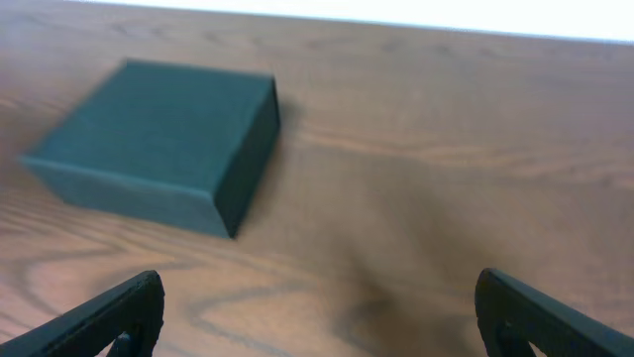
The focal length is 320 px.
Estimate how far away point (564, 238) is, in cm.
33.6
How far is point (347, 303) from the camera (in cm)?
30.0
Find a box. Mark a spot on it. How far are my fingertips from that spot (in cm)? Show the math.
Where the fingertips would meet: pixel (313, 295), depth ≈ 9.5 cm
Box: pixel (155, 154), depth ≈ 29.9 cm
Forward = object depth − fingertip depth = 29.9 − 9.5 = 20.4 cm
Right of the fingertips ≈ -14.8 cm
Down from the fingertips ≈ -5.6 cm
Straight-line distance = √(forward² + right² + down²) = √(20.4² + (-14.8)² + (-5.6)²) = 25.8 cm
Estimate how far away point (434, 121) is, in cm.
44.8
